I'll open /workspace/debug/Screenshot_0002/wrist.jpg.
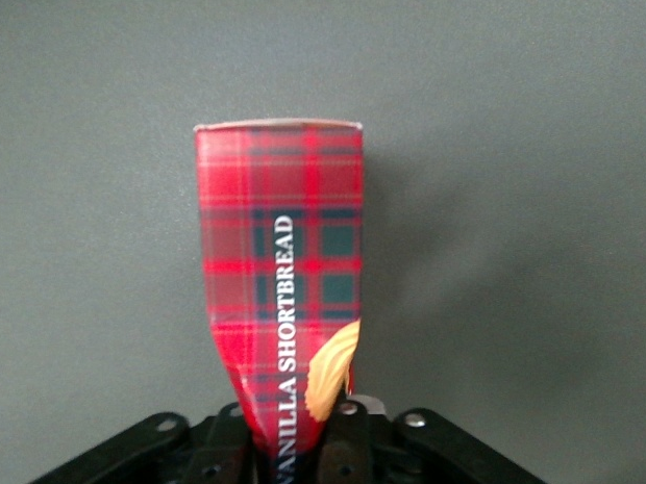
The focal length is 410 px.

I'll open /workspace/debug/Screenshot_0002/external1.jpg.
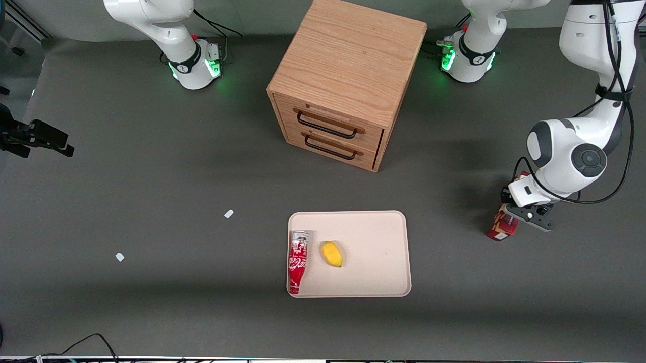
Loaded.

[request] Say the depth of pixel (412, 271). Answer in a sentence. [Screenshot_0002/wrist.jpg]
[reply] From where the picture was taken, pixel (412, 271) is about 19.8 centimetres away.
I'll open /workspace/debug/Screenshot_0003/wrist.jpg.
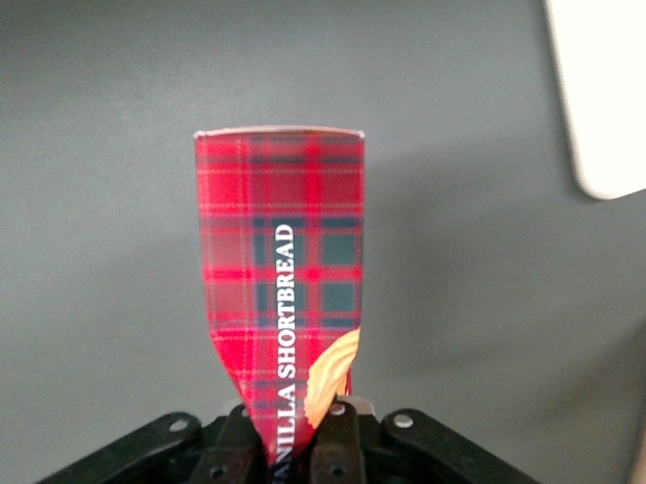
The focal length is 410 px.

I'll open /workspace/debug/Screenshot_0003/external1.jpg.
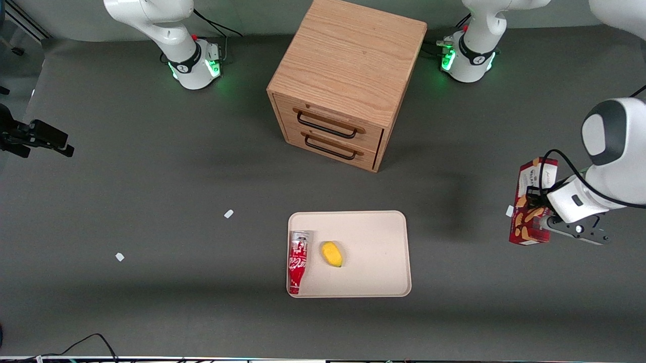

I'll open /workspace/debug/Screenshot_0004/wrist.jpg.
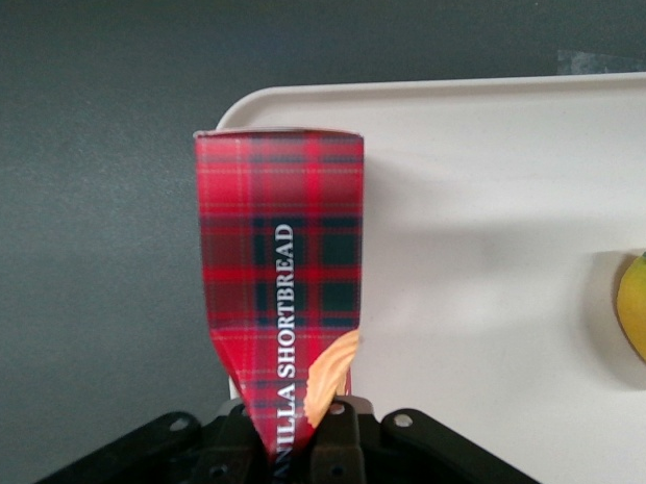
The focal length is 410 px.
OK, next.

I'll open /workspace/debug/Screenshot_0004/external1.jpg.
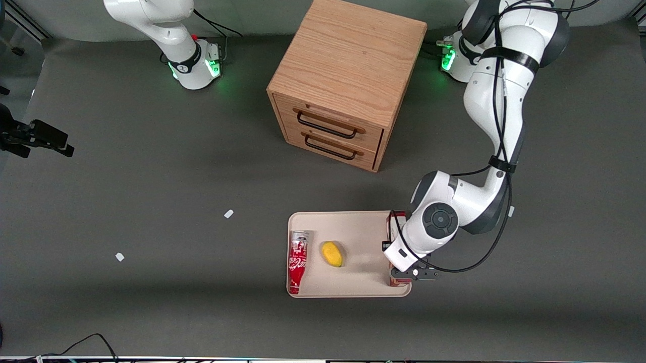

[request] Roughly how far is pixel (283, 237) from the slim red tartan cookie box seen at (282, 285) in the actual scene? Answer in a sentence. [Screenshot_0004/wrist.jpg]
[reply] Measured point to point, pixel (283, 237) and the slim red tartan cookie box seen at (282, 285) are 1.2 centimetres apart.
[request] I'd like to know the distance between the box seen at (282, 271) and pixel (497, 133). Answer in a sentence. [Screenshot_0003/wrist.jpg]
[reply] The segment joining the box seen at (282, 271) and pixel (497, 133) has a length of 35.2 centimetres.
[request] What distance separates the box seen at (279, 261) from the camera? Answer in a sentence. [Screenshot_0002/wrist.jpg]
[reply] The camera sees the box seen at (279, 261) at a depth of 9.4 centimetres.
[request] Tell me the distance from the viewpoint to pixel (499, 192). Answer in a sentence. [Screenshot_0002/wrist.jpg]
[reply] Pixel (499, 192) sits 19.1 centimetres from the camera.
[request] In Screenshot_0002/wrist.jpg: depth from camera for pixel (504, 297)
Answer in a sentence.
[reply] The camera sees pixel (504, 297) at a depth of 19.8 centimetres.
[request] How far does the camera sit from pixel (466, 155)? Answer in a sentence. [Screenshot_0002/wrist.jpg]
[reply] Pixel (466, 155) appears at a camera distance of 19.0 centimetres.
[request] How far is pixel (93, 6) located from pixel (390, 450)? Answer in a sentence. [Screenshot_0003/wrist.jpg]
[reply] A straight line from pixel (93, 6) to pixel (390, 450) would be 41.4 centimetres long.
